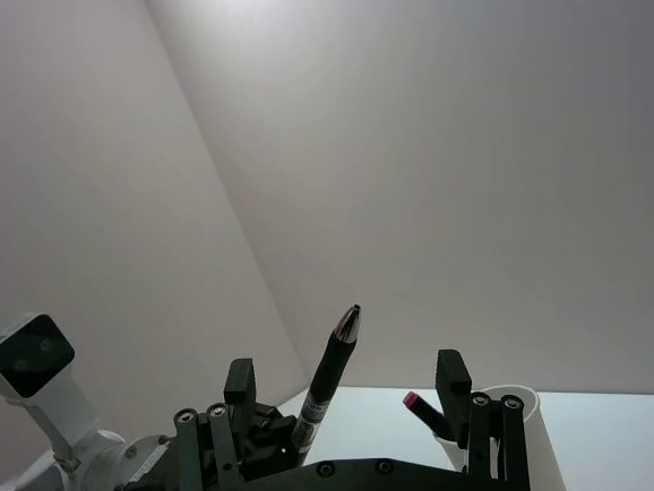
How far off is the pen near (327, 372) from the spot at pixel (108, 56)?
About 84.8 cm, straight-line.

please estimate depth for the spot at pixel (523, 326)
It's about 57.9 cm away.

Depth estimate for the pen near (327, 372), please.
The camera is 19.1 cm from the pen near (327, 372).

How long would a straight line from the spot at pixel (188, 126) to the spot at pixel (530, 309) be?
The distance is about 73.1 cm.

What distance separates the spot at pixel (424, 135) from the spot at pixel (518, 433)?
Best guess: 50.8 cm.

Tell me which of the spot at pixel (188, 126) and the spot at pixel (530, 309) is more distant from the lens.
Farther: the spot at pixel (188, 126)

